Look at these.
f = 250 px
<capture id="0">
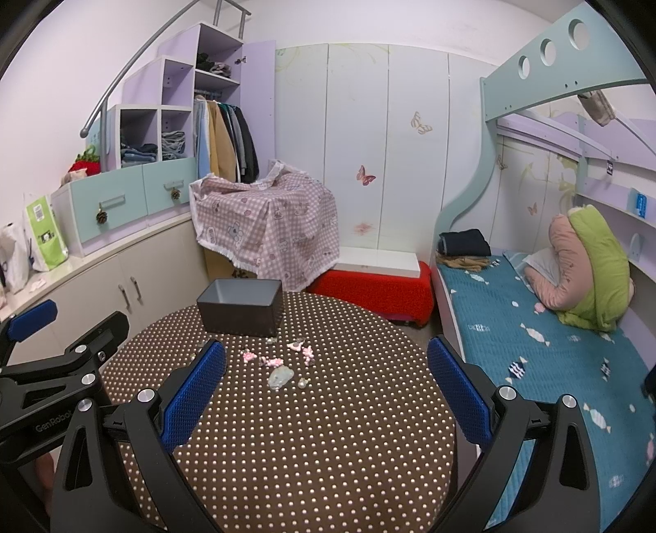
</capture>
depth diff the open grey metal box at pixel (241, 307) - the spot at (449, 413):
5 inches
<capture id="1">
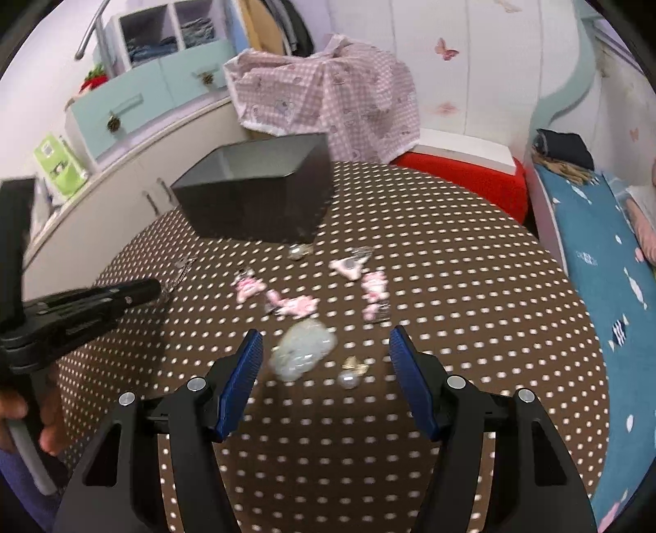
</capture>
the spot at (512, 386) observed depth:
4 inches
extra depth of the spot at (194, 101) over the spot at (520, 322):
25 inches
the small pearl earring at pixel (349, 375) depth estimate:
5 inches
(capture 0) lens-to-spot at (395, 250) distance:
67 inches
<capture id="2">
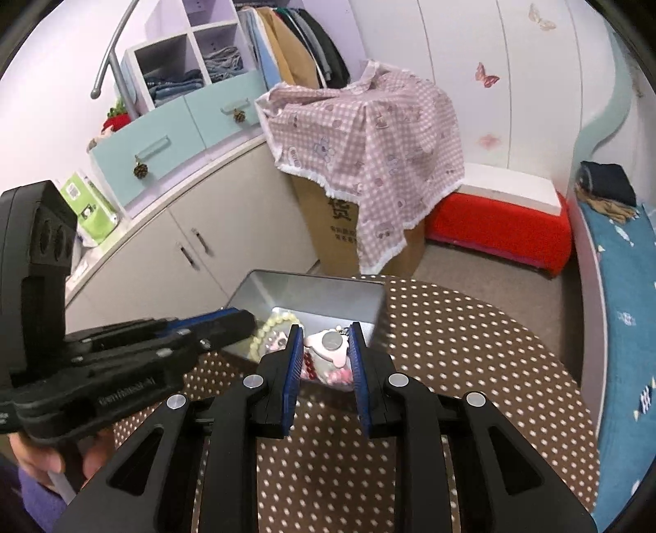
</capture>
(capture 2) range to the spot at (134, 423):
9 inches
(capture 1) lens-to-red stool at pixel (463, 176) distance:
39 inches
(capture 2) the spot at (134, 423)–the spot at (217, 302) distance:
28 inches
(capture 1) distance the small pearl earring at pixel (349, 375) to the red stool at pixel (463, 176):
47 inches
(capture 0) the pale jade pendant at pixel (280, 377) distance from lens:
13 inches
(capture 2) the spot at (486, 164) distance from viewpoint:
42 inches
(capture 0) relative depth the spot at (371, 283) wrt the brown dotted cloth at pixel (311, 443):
48 inches
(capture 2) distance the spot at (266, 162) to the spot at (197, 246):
16 inches
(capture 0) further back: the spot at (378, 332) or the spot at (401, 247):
the spot at (401, 247)
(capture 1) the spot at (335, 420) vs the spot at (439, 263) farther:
the spot at (439, 263)
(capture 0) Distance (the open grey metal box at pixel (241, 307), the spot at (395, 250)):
58 inches
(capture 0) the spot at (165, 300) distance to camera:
39 inches
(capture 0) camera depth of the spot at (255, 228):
40 inches
